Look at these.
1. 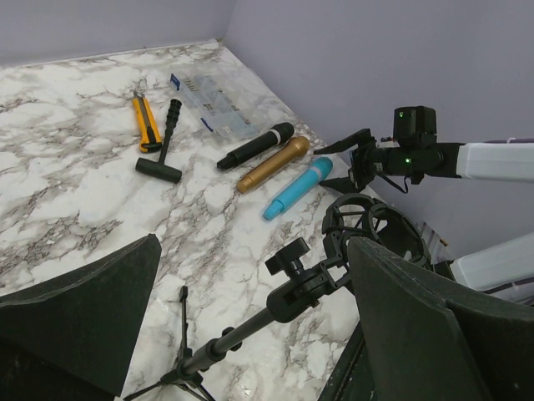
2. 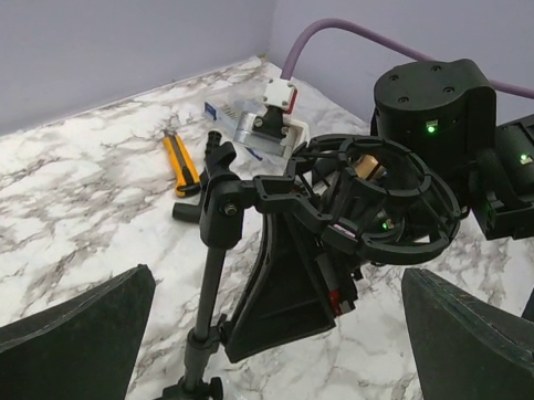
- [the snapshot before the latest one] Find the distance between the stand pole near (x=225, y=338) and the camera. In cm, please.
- 25.8 cm
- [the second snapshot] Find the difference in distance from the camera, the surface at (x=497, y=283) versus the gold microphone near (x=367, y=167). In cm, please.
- 37.5 cm
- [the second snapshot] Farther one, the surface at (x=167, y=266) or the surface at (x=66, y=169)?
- the surface at (x=66, y=169)
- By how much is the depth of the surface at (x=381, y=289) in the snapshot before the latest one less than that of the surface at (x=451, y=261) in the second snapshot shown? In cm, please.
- 53.4 cm
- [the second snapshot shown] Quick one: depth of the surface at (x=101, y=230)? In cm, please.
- 55.2 cm
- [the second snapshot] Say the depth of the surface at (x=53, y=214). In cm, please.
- 55.5 cm
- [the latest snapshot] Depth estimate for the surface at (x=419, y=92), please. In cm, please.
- 25.7 cm
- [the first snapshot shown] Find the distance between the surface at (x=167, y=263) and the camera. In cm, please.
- 46.7 cm
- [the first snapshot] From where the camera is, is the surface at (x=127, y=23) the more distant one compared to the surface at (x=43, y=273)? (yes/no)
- yes
